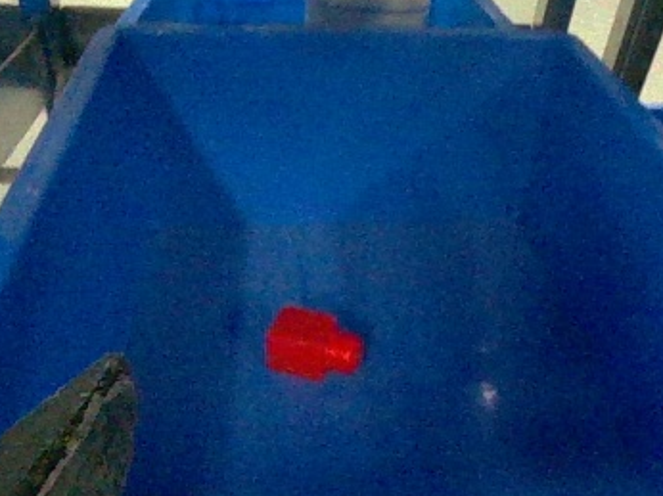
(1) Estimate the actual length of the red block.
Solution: about 64 mm
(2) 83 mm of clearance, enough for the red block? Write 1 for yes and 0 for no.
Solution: 1
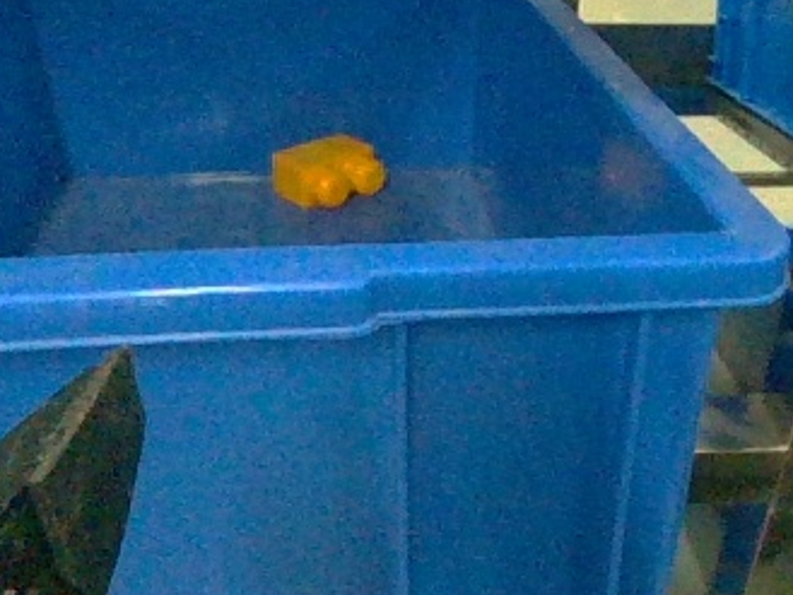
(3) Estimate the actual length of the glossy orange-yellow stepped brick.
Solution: about 78 mm
